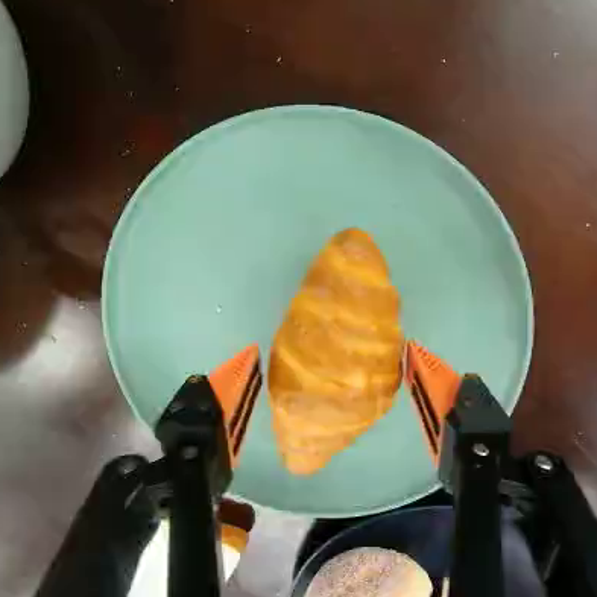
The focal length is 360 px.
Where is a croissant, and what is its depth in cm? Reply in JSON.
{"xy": [341, 330], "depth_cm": 16.2}
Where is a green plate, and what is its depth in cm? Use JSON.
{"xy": [192, 224], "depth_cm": 20.7}
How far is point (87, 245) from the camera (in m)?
0.24
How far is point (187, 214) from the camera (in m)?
0.21
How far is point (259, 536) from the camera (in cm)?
28.4
